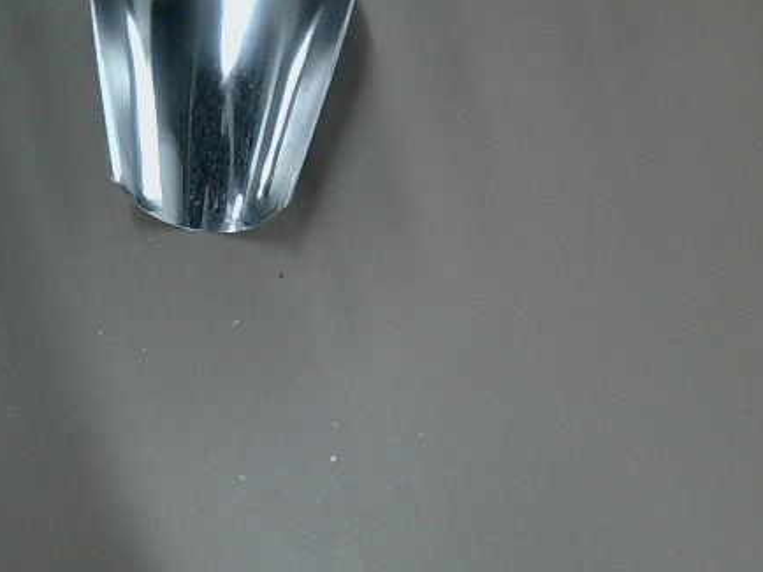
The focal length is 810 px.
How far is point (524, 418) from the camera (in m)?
0.347
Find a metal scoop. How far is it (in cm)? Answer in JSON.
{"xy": [222, 90], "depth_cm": 30.5}
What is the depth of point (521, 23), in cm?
32.9
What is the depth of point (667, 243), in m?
0.341
